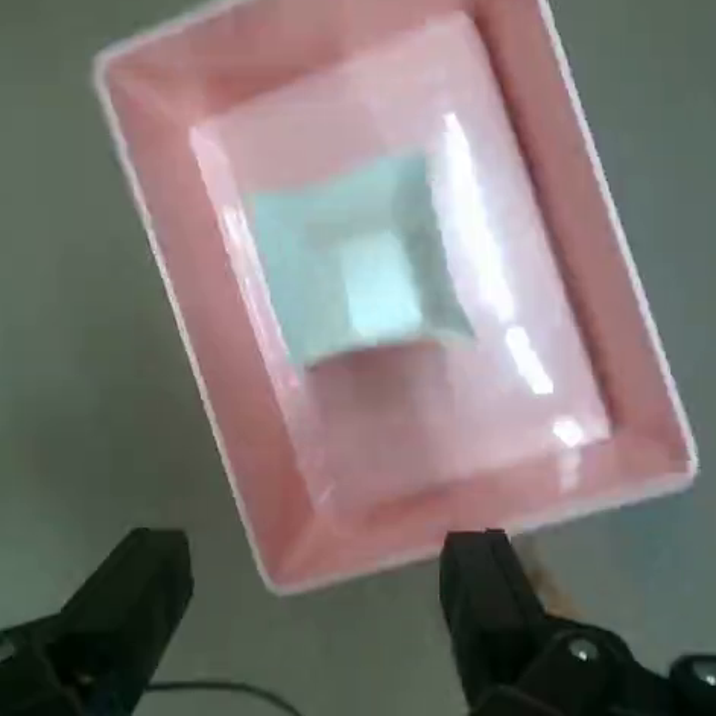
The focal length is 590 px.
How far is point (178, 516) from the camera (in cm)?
43.9
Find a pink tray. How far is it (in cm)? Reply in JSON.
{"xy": [361, 456], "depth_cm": 41.8}
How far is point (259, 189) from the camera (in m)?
0.42
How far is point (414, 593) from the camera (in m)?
0.42
